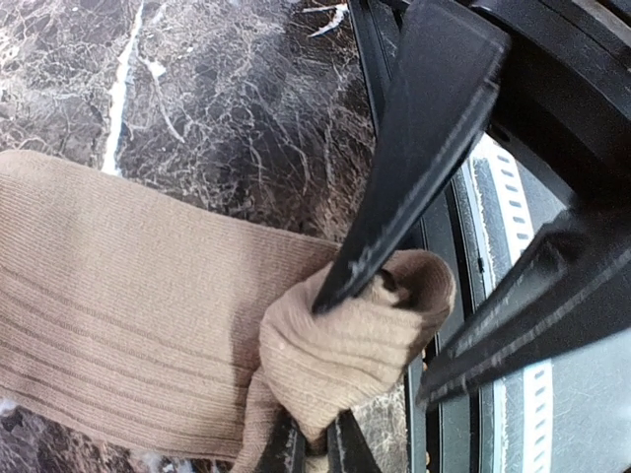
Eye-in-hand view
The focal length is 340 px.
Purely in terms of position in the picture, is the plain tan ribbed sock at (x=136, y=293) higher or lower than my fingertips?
In the picture, the plain tan ribbed sock at (x=136, y=293) appears higher than the fingertips.
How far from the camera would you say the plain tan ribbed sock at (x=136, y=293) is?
Somewhere near 9.1 cm.
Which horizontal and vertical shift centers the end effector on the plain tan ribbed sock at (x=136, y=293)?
I'd say 5.3 cm to the left and 3.5 cm up.
